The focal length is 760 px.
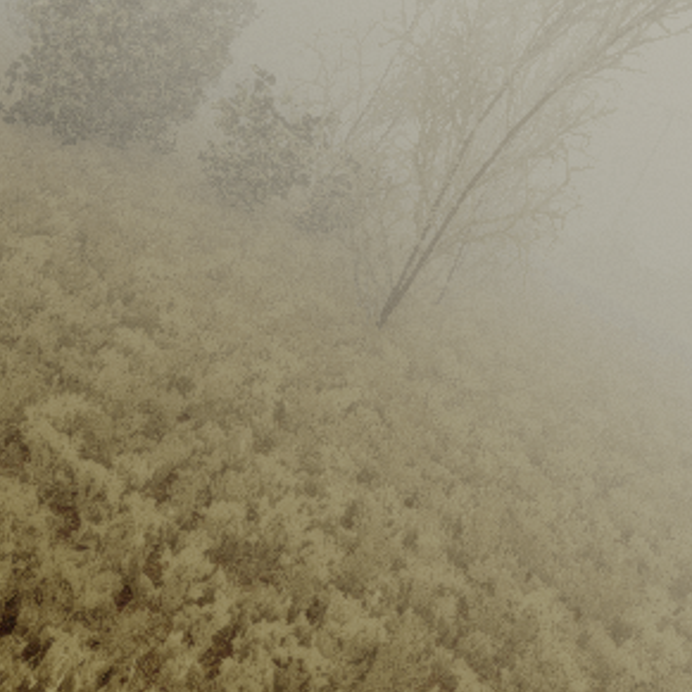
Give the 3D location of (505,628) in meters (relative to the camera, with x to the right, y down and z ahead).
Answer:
(1.64, 2.74, 8.25)

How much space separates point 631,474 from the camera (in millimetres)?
15147

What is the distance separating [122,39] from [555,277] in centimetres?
2538

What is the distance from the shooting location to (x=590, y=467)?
1371 cm

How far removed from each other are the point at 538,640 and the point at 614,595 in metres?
1.68

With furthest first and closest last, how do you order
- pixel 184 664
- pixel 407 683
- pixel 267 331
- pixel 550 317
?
1. pixel 550 317
2. pixel 267 331
3. pixel 407 683
4. pixel 184 664

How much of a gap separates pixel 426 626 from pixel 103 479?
10.8 ft

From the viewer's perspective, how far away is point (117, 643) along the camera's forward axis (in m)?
6.32

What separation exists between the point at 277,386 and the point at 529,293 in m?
20.3

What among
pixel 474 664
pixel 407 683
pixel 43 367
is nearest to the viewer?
pixel 407 683

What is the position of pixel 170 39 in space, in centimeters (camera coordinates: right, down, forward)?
(-501, -882, 2081)

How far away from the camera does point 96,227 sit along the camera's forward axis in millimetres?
13646

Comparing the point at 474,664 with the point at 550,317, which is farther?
the point at 550,317

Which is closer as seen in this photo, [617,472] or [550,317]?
[617,472]

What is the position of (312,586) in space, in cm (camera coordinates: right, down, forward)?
(-27, 212, 762)

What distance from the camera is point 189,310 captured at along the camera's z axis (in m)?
11.9

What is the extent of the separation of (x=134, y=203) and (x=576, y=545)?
40.1ft

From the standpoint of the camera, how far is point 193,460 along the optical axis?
8.92 meters

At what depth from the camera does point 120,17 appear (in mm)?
17771

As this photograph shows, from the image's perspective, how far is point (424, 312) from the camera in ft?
61.2

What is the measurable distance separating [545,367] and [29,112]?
14373 mm

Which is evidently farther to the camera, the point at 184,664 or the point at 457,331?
the point at 457,331

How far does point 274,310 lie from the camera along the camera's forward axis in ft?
49.0
